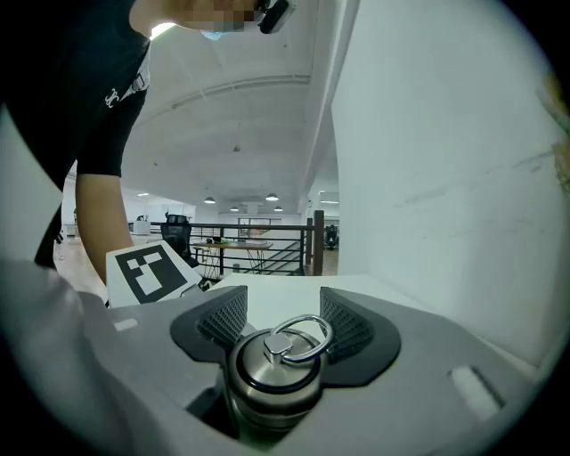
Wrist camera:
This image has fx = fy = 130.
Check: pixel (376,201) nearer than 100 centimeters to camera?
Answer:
Yes
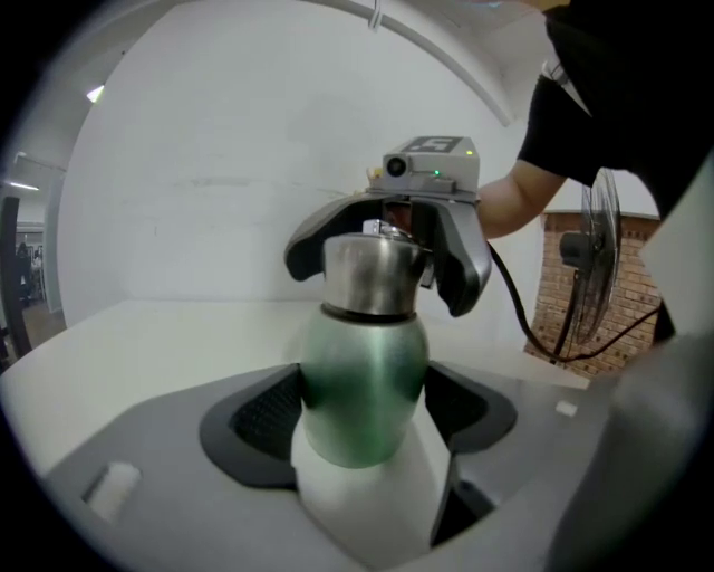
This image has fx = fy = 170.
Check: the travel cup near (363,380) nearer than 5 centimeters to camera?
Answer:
No
